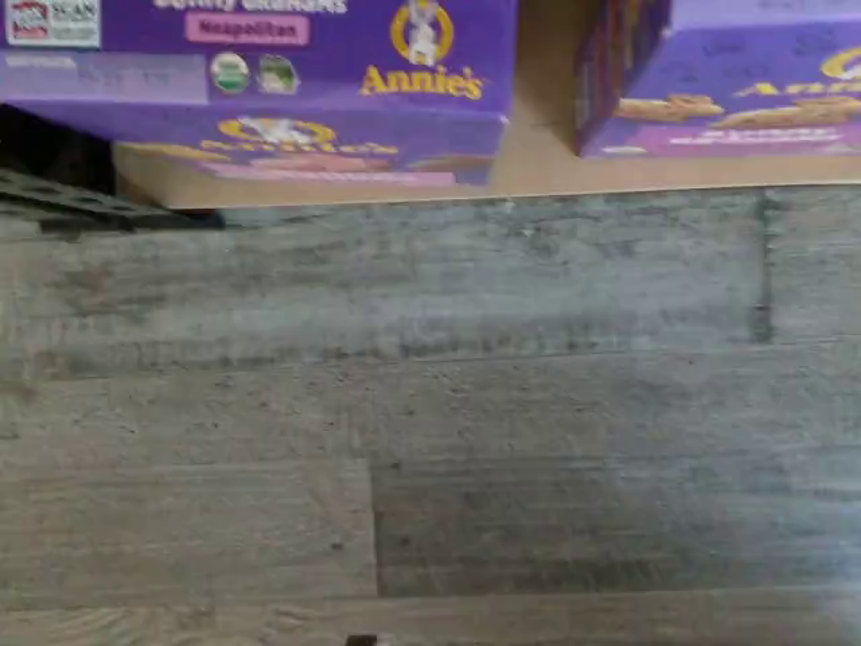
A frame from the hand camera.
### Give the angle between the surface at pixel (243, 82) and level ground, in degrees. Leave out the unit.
11

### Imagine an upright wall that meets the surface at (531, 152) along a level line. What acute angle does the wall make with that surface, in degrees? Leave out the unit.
86

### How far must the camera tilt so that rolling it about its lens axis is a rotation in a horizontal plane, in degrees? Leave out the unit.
4

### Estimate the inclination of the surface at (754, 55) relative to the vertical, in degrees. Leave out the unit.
1

